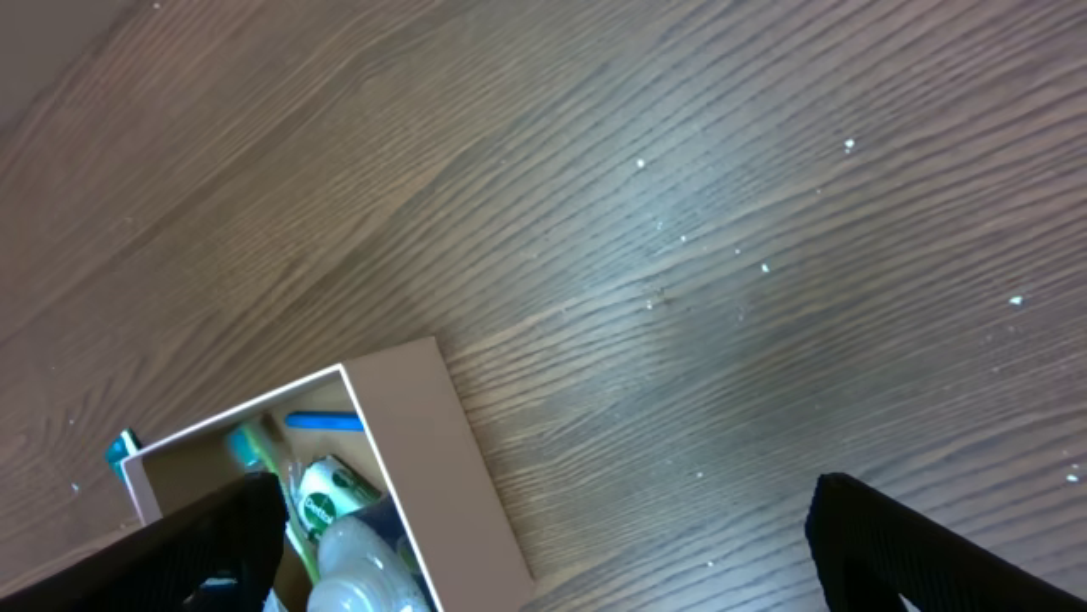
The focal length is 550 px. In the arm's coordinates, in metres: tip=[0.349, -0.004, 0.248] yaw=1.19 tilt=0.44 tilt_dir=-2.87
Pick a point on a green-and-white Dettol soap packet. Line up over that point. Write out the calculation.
Green-and-white Dettol soap packet: pixel (333, 492)
Where the gripper would land: (655, 325)
Offset right in the image ~ -0.220 m
Offset up in the image ~ -0.125 m
Image right, in the arm's axes = (cos(yaw), sin(yaw)) = (cos(1.19), sin(1.19)) = (0.372, 0.928)
Image up, in the arm's axes = (-sin(yaw), cos(yaw)) = (-0.928, 0.372)
Move = offset right * image right + offset up * image up = -0.220 * (0.372, 0.928) + (-0.125) * (-0.928, 0.372) = (0.034, -0.251) m
Target = tip + move = (0.349, -0.004) + (0.034, -0.251) = (0.383, -0.255) m
Length of the move = sqrt(0.034**2 + (-0.251)**2) = 0.253 m
Lined up before the move (within 0.02 m)? 0.253 >= 0.02, so no
